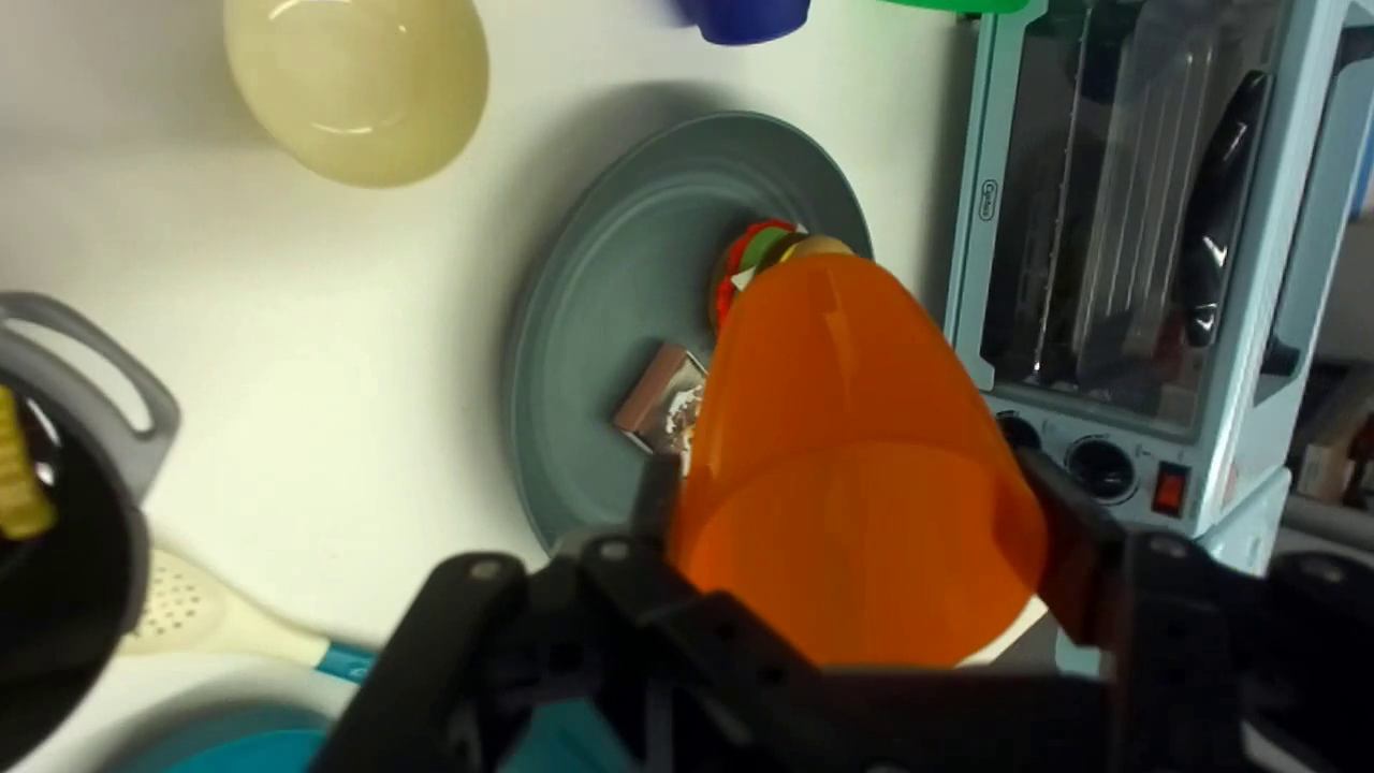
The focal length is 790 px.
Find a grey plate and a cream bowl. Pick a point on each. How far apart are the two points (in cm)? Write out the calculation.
Grey plate: at (579, 322), depth ≈ 35.6 cm
Cream bowl: at (360, 86), depth ≈ 26.2 cm
Difference across the image ≈ 9.2 cm
Depth difference = 35.6 - 26.2 = 9.4 cm
Straight-line distance = √(difference across the image² + depth difference²) = √(9.2² + 9.4²) = 13.2 cm
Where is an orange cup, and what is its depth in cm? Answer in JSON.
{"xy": [838, 377], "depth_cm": 16.0}
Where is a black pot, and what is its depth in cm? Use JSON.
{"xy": [66, 602], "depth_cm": 20.6}
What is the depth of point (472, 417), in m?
0.339
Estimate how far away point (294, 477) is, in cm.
29.6
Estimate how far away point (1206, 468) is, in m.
0.434
